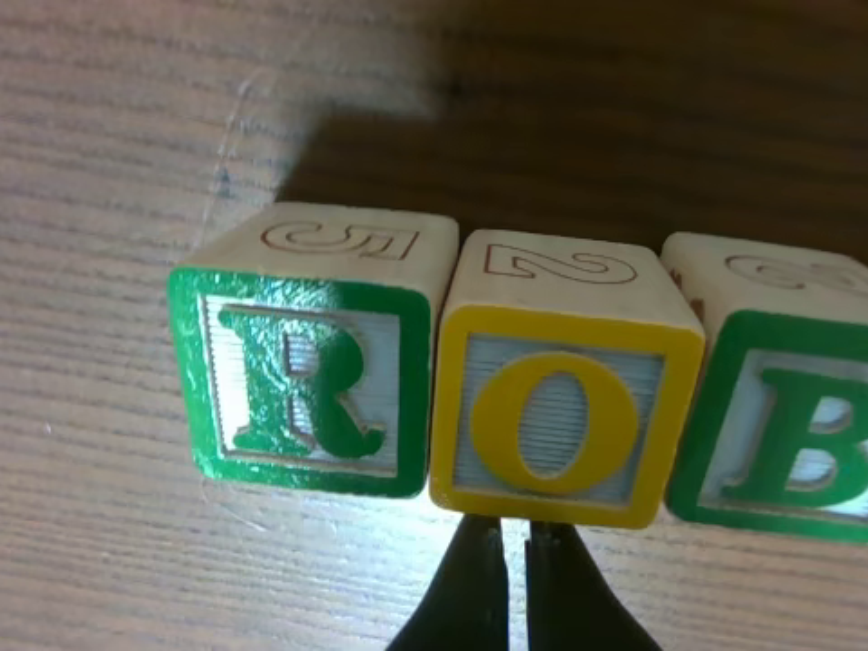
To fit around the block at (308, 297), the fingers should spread 1.2 in.
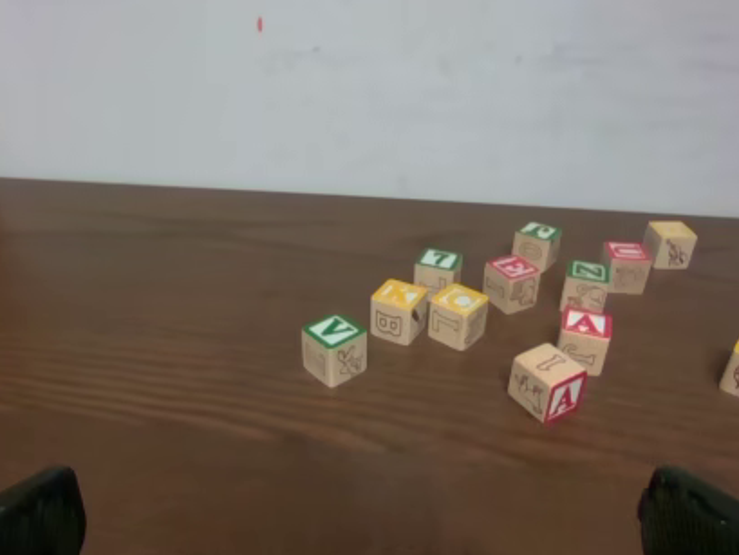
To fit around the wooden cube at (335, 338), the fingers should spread 1.5 in.
